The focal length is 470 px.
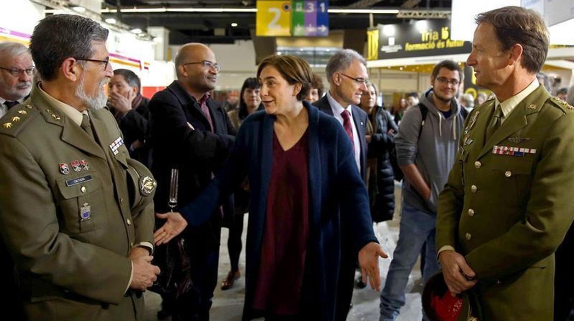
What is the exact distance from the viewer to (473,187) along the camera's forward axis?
5.53 ft

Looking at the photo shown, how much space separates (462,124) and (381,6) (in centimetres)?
1374

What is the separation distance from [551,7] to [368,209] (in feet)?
4.51

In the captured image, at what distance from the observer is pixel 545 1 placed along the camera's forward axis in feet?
7.74

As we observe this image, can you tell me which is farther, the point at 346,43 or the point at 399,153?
the point at 346,43

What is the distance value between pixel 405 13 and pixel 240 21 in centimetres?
621

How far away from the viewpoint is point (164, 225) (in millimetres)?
2020

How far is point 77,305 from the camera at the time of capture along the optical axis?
147 cm

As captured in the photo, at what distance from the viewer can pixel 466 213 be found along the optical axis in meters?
1.74

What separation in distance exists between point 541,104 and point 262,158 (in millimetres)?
1088

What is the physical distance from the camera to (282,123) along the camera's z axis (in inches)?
84.1

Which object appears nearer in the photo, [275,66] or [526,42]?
[526,42]

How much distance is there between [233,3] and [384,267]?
43.9ft

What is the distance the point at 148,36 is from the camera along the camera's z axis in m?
12.5

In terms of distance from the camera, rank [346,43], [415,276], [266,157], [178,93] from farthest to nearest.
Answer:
1. [346,43]
2. [415,276]
3. [178,93]
4. [266,157]

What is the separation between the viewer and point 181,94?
2.64 m

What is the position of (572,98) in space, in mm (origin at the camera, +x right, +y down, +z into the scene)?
(1497, -324, 2441)

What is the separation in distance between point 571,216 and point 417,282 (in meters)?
2.79

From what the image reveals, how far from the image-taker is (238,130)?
7.29ft

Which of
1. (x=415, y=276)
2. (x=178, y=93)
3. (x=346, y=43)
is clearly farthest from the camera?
(x=346, y=43)

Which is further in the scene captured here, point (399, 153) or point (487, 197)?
point (399, 153)

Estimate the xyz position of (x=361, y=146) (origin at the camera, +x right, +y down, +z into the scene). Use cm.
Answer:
(47, -9, 296)

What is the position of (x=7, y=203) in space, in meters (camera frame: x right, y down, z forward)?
(-0.80, 0.12, 1.33)
